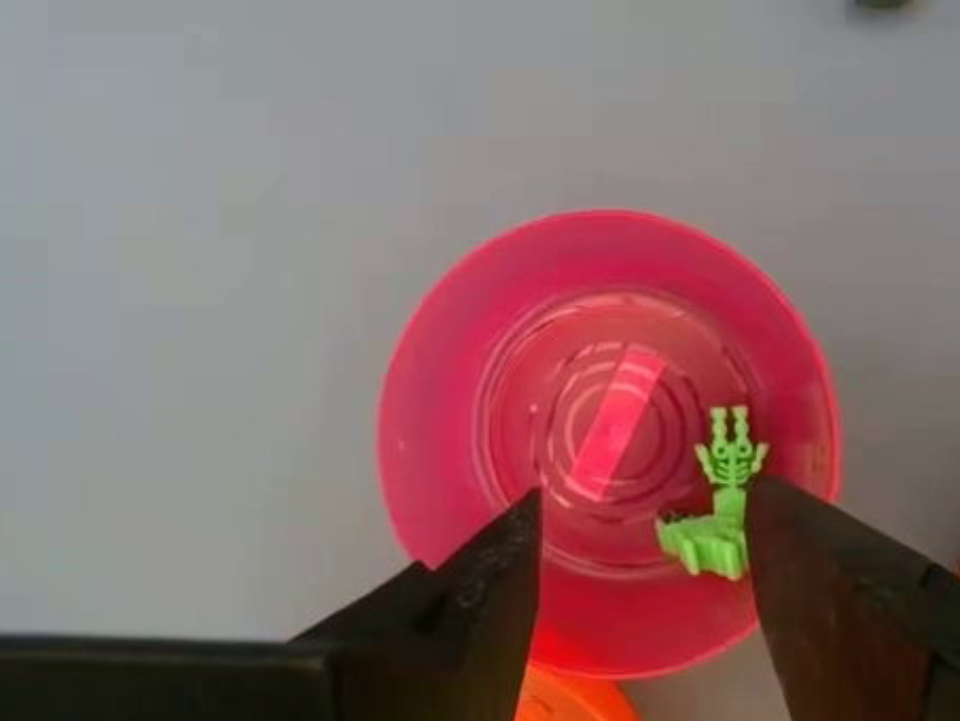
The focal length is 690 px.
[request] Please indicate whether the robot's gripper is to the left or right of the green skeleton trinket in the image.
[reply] left
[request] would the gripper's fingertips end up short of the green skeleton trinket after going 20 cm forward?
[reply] no
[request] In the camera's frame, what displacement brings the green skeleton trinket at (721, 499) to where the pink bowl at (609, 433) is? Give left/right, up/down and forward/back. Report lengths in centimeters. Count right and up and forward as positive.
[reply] [-3.1, +1.8, +1.8]
